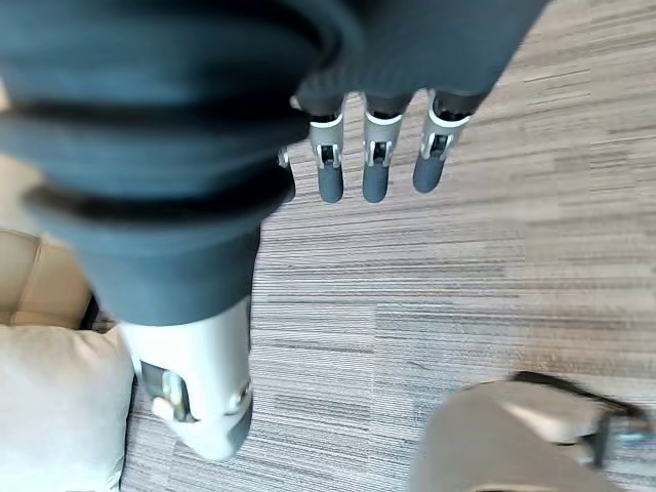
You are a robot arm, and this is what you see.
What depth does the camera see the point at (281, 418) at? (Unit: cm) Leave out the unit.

66.6

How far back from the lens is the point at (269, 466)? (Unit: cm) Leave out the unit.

64.6

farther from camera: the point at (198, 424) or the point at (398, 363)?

point at (398, 363)

